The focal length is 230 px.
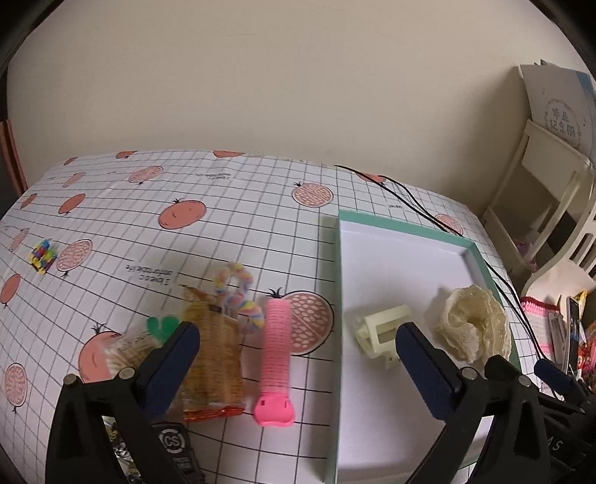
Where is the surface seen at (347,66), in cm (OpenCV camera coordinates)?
(9.5, -33.6, 34.5)

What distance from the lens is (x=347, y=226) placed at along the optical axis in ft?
0.98

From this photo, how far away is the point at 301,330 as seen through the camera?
0.659 ft

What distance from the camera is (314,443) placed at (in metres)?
0.13

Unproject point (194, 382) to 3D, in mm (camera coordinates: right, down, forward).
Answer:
(-66, 89, 118)

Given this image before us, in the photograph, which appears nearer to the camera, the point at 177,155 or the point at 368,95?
the point at 368,95

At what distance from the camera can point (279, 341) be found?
0.543 ft

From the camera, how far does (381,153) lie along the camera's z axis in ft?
1.48

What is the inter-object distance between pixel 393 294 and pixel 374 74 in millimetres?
400

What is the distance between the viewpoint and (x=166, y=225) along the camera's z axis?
276 mm

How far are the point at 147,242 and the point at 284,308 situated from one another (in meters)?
0.20

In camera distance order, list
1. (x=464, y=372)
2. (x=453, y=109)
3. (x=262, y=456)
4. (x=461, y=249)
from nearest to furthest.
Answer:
(x=464, y=372) → (x=262, y=456) → (x=461, y=249) → (x=453, y=109)

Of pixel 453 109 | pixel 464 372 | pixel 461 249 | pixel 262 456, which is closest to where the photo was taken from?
pixel 464 372

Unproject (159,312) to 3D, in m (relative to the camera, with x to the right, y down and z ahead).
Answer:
(-0.135, 0.067, 0.190)

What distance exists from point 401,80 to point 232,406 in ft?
1.77

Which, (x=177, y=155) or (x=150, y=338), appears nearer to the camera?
(x=150, y=338)

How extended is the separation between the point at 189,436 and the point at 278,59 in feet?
1.82

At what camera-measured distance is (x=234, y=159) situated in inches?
16.61

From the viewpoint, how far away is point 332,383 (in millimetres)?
167

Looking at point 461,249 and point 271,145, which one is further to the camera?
point 271,145

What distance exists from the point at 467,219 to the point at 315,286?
392 millimetres

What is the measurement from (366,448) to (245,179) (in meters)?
0.39

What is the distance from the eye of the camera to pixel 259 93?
0.40 meters
